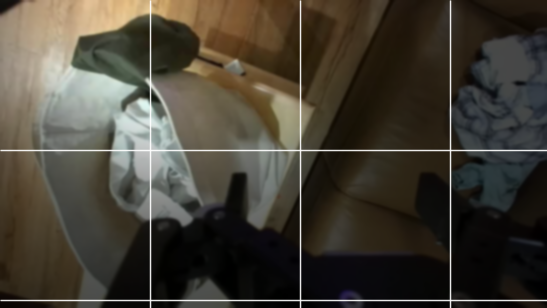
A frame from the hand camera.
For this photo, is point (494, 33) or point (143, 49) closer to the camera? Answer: point (143, 49)
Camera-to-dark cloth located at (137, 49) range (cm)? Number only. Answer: 50.6
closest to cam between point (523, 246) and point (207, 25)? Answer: point (523, 246)
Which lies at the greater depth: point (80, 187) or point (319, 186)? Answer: point (319, 186)
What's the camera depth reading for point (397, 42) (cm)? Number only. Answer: 86.2
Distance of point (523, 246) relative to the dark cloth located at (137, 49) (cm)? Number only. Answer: 54.2
